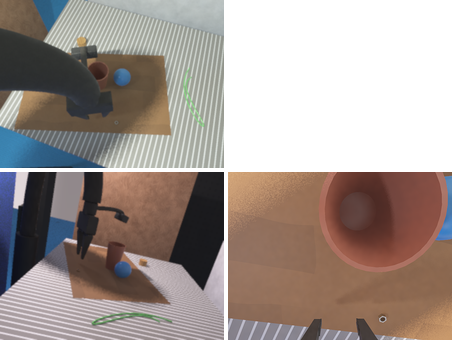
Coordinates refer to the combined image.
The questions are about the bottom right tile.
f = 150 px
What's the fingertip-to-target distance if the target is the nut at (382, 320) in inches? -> 2.8 inches
